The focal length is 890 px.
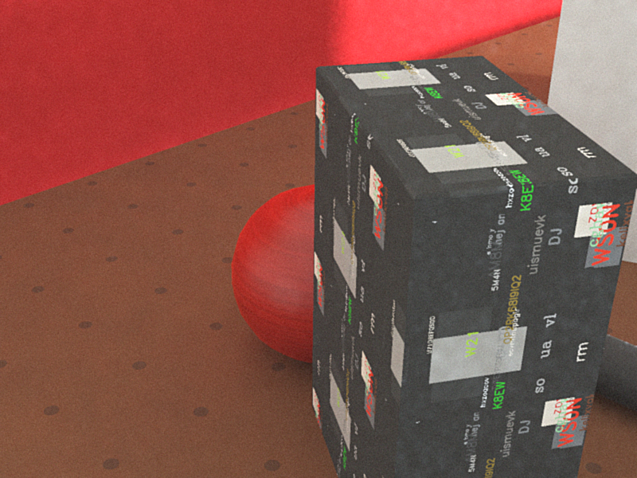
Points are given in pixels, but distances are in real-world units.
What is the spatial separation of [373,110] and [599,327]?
0.09 metres

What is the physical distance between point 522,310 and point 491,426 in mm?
40

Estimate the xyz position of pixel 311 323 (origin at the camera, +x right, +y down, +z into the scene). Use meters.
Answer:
(-0.003, 0.034, 0.359)

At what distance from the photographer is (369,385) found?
0.28m

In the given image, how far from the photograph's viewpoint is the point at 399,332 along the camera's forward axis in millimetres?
239

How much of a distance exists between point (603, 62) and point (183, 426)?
0.27 m

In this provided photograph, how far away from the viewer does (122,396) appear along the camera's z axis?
37.6cm

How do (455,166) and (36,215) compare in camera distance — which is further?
(36,215)

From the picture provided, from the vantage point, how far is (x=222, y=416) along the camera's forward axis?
1.201ft

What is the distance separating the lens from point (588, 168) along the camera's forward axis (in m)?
0.23

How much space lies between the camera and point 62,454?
1.133ft

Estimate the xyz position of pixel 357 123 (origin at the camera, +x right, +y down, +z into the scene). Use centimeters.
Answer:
(1.1, -3.3, 25.7)

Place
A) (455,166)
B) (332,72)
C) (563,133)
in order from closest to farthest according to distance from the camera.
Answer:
(455,166) < (563,133) < (332,72)

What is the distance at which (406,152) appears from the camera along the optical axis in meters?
0.24

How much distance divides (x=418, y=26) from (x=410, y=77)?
0.58 meters

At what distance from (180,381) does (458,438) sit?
0.16 metres

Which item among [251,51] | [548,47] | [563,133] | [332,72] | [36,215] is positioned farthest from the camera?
[548,47]

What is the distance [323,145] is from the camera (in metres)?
0.30

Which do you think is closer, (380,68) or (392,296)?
(392,296)

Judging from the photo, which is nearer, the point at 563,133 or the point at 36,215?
the point at 563,133

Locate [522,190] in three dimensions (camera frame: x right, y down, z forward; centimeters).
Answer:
(5.1, -1.2, 22.1)

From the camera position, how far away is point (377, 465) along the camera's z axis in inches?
10.86

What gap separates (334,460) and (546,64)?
531mm
